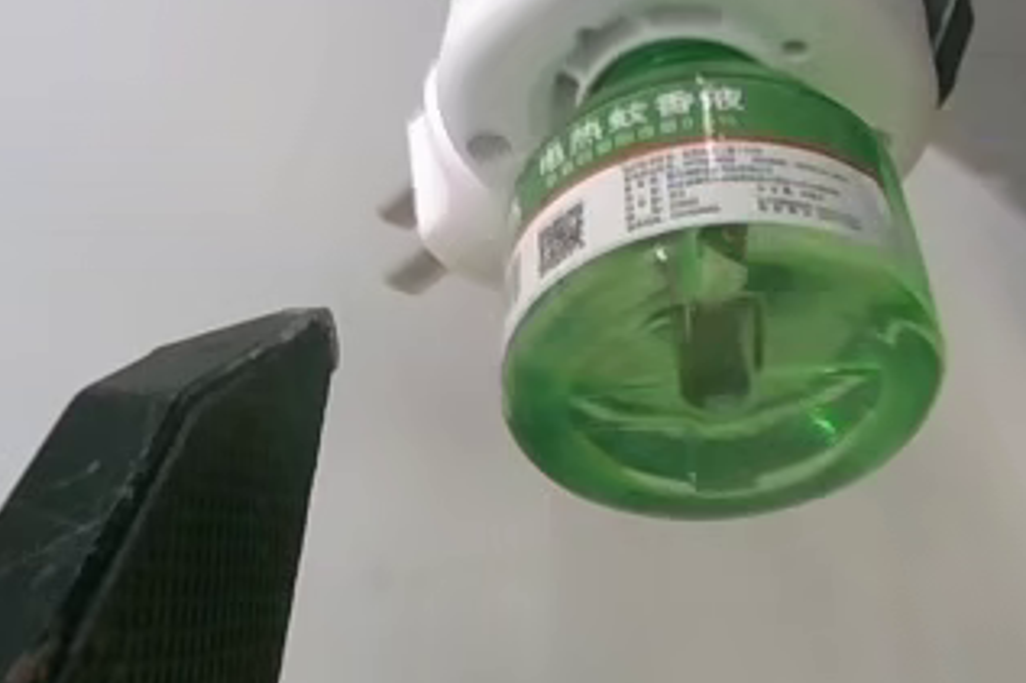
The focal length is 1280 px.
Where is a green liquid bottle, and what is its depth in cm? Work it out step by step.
Location: (723, 344)
Edge pixels: (712, 515), (743, 60)
Size in the image = √((743 − 712)² + (515 − 60)²) = 456 px
True size ≈ 4.6 cm
Distance from the camera = focal length × true size / size in the image = 1280 × 4.6 / 456 = 12.9 cm
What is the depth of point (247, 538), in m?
0.081
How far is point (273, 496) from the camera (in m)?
0.086
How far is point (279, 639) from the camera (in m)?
0.088
